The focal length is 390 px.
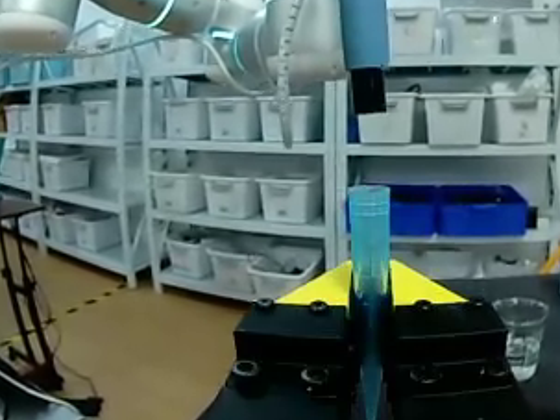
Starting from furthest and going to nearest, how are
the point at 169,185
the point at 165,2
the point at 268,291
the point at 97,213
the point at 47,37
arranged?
the point at 97,213 > the point at 169,185 > the point at 268,291 > the point at 165,2 > the point at 47,37

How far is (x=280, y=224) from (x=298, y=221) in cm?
9.8

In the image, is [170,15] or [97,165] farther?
[97,165]

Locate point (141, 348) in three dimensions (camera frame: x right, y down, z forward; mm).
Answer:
(-709, 705, 1776)

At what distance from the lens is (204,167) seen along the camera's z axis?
266.8 centimetres

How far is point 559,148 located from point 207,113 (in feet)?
6.134

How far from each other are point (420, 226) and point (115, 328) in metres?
1.672

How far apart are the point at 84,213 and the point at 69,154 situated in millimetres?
688

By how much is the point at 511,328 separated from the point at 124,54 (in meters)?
2.475

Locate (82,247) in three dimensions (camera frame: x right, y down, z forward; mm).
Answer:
(-1551, 359, 2768)

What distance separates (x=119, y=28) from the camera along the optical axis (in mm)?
2218

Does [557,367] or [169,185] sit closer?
[557,367]

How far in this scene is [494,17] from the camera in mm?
1438

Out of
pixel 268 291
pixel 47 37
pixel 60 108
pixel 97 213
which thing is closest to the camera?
pixel 47 37

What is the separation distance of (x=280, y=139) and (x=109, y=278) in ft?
5.406

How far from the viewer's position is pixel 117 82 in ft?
7.894

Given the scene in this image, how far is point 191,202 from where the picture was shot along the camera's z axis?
7.373 ft

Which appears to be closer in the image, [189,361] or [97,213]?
[189,361]

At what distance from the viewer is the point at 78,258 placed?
2930 mm

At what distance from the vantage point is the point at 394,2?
2039 mm

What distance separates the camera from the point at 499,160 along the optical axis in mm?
1998

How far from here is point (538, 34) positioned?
135.7cm

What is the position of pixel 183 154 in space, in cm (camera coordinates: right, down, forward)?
(-69.4, -36.6, 272.5)
